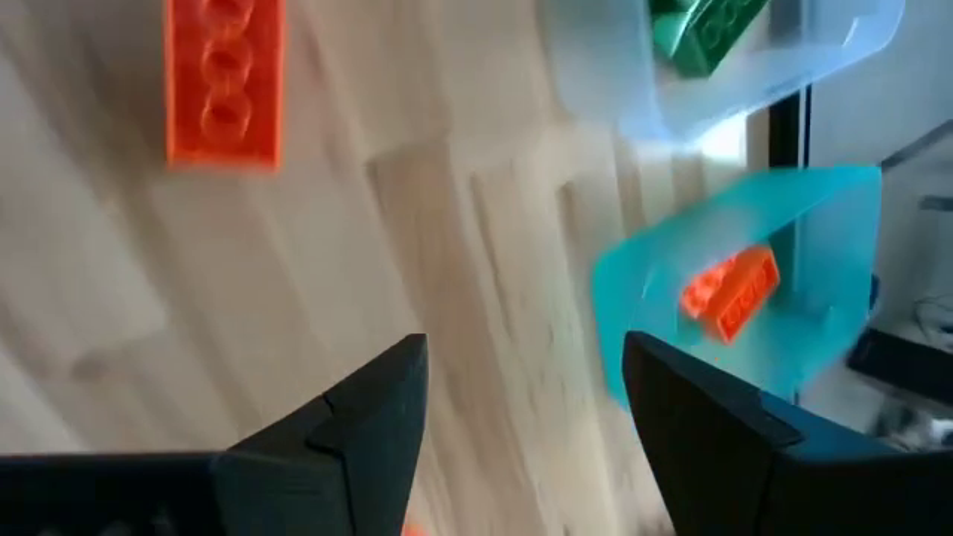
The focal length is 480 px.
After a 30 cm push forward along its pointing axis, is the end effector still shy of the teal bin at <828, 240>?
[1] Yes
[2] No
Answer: [2] No
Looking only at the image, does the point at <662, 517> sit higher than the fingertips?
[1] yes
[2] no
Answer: [2] no
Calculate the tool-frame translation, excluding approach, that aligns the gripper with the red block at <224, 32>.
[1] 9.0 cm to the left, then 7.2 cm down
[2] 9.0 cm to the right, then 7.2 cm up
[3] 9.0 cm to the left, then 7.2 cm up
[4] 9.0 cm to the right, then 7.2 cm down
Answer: [3] 9.0 cm to the left, then 7.2 cm up
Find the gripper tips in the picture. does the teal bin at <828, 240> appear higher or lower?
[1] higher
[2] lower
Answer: [1] higher
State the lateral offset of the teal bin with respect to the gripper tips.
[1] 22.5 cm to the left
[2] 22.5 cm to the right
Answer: [2] 22.5 cm to the right
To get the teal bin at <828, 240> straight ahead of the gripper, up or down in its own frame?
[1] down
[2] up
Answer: [1] down
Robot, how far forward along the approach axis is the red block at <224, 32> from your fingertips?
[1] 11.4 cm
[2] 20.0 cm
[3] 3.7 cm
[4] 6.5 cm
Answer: [4] 6.5 cm
